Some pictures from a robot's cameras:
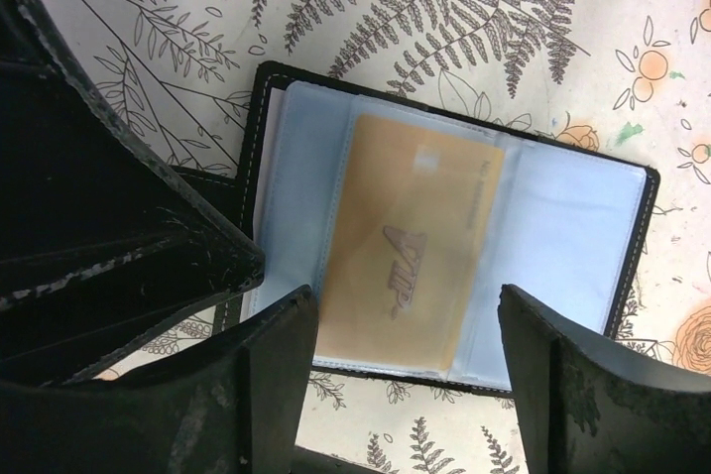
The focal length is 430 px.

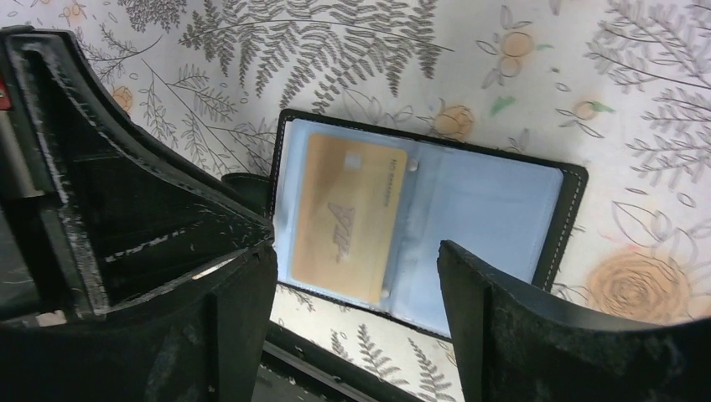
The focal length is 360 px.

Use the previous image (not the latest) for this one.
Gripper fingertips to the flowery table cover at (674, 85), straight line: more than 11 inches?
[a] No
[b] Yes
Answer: a
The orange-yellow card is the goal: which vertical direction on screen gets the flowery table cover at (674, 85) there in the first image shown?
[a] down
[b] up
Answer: a
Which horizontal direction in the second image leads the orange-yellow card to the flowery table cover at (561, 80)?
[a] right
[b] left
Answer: a
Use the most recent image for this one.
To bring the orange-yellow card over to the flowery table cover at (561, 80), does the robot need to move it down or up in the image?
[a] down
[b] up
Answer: b
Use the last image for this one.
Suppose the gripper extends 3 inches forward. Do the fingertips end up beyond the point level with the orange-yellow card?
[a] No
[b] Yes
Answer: b
